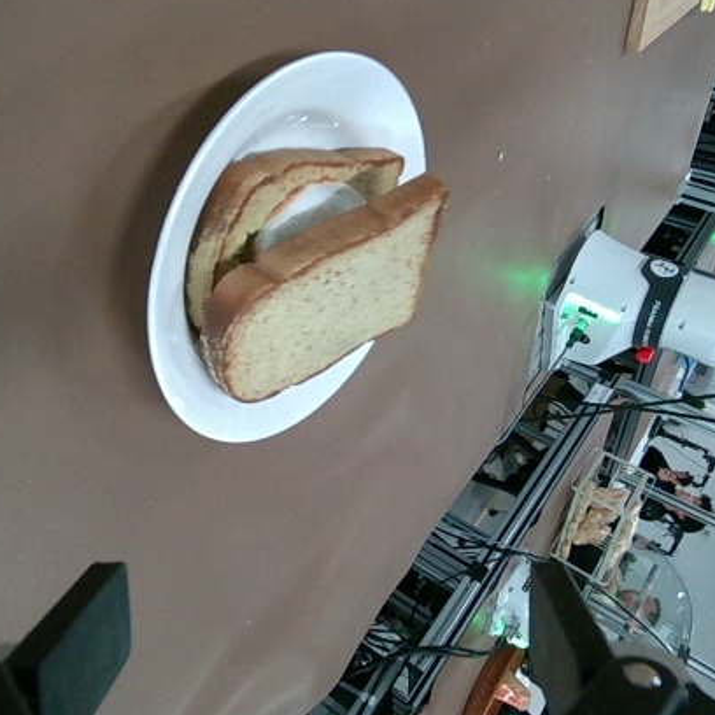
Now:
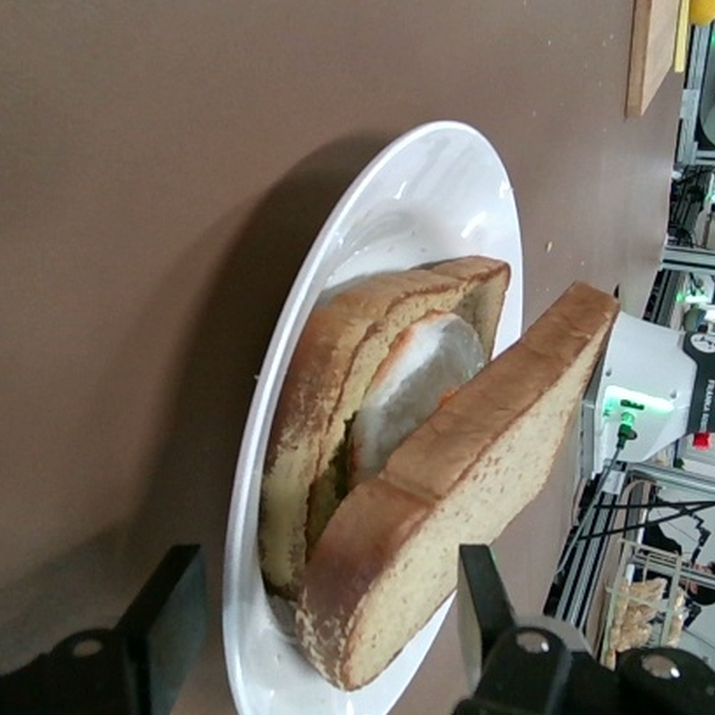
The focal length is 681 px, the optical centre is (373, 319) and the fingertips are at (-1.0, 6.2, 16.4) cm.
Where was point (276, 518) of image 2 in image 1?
[195, 282]
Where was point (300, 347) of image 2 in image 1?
[219, 182]
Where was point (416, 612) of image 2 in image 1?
[286, 366]
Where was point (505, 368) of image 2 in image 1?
[351, 217]
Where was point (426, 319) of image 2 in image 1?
[319, 182]
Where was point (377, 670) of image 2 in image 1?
[258, 395]
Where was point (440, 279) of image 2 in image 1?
[339, 158]
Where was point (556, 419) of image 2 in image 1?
[403, 264]
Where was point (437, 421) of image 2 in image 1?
[296, 239]
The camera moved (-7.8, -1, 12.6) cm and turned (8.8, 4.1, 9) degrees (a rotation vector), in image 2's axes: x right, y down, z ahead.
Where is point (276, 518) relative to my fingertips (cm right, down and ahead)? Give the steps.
Same point in image 1: (195, 282)
Lens distortion: small
Corrected for the turn = (195, 282) rotated by (-8.8, -4.1, -9) degrees = (145, 420)
Disparity in x = 145 - 276 = -131 px
Pixels from centre = 145 - 373 = -228 px
Depth = (focal length * move right - pixels from centre * move ahead) / disparity = (681 * (-7.8) - (-228) * 12.6) / (-131) = (-5311.8 - (-2872.8)) / (-131) = -2439 / (-131) = 18.6 cm
Right of the camera = (x - centre x) * depth / focal length = (276 - 373) * 18.6 / 681 = -2.6 cm
Down from the camera = (y - centre y) * depth / focal length = (518 - 319) * 18.6 / 681 = 5.4 cm
From the fingertips = (right, down, depth) - fingertips = (-2.6, 5.4, 18.6) - (-1.0, 6.2, 16.4) = (-1.6, -0.8, 2.2) cm
Between the fingers? no
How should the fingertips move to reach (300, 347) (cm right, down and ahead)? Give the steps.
Same point in image 1: (219, 182)
Lens distortion: small
Corrected for the turn = (219, 182) rotated by (-8.8, -4.1, -9) degrees = (158, 316)
Disparity in x = 158 - 300 = -142 px
Pixels from centre = 158 - 373 = -215 px
Depth = (focal length * move right - pixels from centre * move ahead) / disparity = (681 * (-7.8) - (-215) * 12.6) / (-142) = (-5311.8 - (-2709)) / (-142) = -2602.8 / (-142) = 18.3 cm
Right of the camera = (x - centre x) * depth / focal length = (300 - 373) * 18.3 / 681 = -2.0 cm
Down from the camera = (y - centre y) * depth / focal length = (347 - 319) * 18.3 / 681 = 0.8 cm
From the fingertips = (right, down, depth) - fingertips = (-2.0, 0.8, 18.3) - (-1.0, 6.2, 16.4) = (-1.0, -5.4, 1.9) cm
Between the fingers? no
